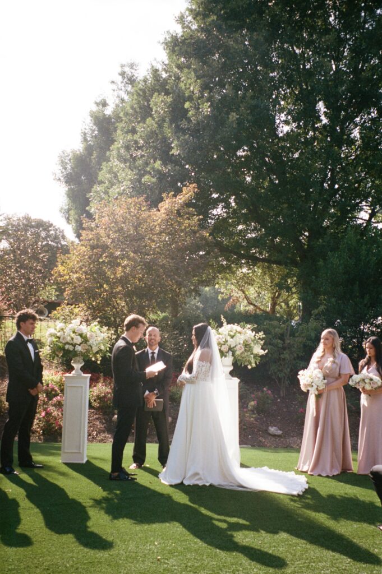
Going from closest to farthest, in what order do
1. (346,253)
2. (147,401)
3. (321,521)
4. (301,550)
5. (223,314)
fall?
1. (301,550)
2. (321,521)
3. (147,401)
4. (346,253)
5. (223,314)

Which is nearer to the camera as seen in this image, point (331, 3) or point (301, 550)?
point (301, 550)

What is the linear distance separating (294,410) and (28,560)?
33.8 ft

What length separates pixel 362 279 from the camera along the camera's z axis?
14.7 meters

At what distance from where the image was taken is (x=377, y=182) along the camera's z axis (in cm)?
1917

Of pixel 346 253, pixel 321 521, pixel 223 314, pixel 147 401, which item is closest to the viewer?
pixel 321 521

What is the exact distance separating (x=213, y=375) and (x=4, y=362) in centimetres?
1016

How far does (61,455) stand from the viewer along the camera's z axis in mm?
8094

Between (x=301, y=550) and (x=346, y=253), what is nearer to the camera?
(x=301, y=550)

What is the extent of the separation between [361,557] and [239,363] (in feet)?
15.0

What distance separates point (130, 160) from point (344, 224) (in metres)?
9.28

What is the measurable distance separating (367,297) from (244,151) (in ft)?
27.4

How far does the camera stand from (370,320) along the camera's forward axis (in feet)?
47.2

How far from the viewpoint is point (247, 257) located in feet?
70.3

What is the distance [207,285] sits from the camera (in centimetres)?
1944

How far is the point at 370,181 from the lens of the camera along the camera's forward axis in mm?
19344

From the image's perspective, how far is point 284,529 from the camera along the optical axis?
521 cm

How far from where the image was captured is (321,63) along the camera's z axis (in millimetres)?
18188

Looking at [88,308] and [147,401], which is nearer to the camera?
[147,401]

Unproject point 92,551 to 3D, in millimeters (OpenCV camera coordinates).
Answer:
(-876, 2353, 4477)

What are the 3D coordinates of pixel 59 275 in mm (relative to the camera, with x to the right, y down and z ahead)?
(-4326, -377, 16547)

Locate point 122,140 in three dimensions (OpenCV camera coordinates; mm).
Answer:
(-3044, -6473, 22250)

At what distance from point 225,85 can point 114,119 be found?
20347 mm
